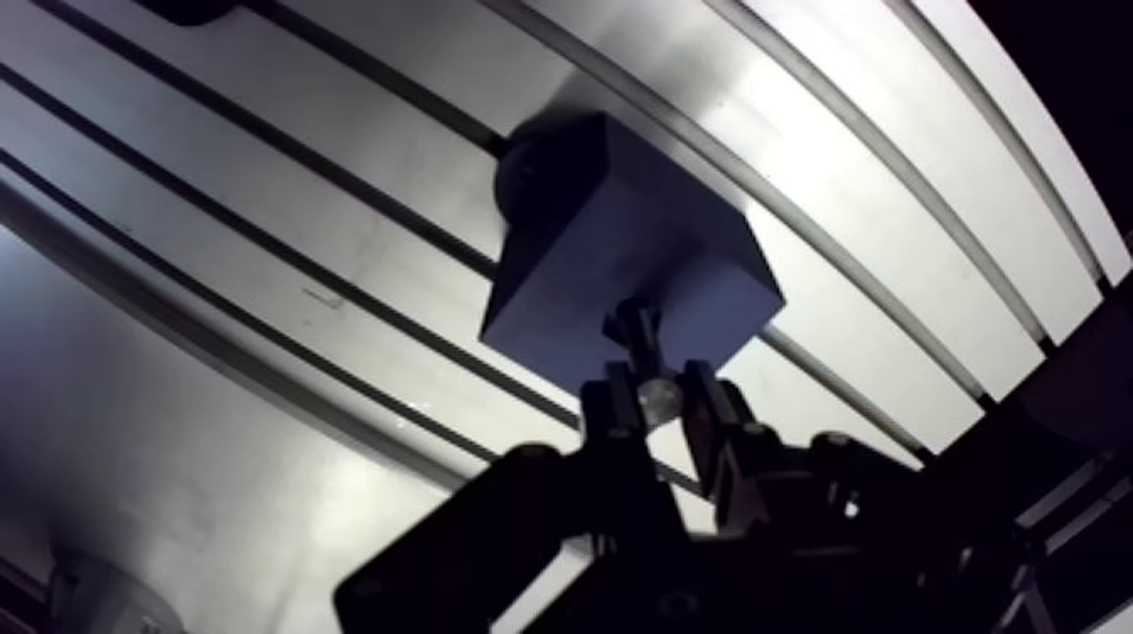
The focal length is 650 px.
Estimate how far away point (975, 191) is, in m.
0.24
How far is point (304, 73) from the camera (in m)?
0.24
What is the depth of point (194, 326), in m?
0.32
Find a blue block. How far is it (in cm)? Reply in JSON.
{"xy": [622, 235], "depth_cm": 19.3}
